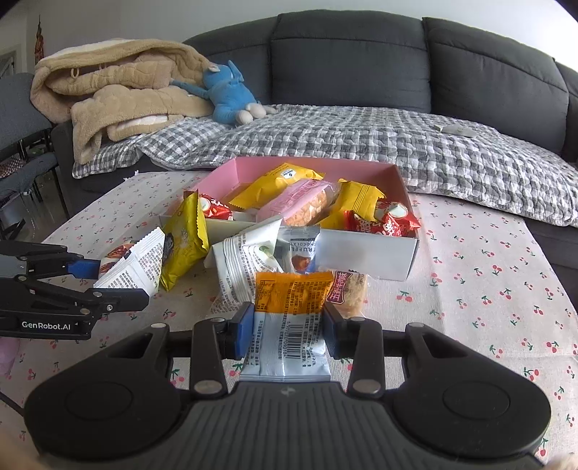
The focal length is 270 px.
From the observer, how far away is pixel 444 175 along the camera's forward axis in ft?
1.13

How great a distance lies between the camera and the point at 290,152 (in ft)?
1.45

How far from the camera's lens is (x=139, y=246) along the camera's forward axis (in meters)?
0.20

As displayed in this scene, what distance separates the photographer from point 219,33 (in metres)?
0.90

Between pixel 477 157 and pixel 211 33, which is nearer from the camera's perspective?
pixel 477 157

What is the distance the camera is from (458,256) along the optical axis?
0.25 m

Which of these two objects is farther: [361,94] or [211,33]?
[211,33]

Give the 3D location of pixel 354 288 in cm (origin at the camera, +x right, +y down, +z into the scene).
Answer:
(5.1, 3.2, 19.7)

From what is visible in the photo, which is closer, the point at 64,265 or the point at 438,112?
the point at 64,265

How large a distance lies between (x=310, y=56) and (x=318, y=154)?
0.61m

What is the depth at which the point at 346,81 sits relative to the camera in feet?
2.46

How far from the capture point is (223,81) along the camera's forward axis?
749mm

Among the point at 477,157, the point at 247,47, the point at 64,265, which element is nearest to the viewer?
the point at 64,265

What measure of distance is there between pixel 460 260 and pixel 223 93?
2.572 ft

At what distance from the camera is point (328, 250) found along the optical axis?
22.8cm

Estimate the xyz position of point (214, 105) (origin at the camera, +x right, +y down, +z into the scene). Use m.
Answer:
(-0.233, -0.452, 0.765)

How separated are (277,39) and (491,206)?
0.93 meters

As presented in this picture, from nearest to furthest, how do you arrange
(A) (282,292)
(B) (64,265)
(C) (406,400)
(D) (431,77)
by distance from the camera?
(C) (406,400) → (A) (282,292) → (B) (64,265) → (D) (431,77)

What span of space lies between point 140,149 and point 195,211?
47.4 cm

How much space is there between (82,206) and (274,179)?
89.4 centimetres

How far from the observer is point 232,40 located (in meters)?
0.87

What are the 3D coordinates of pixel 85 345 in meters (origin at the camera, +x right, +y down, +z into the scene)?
(-0.183, 0.091, 0.182)

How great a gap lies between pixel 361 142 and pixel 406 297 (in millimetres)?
290
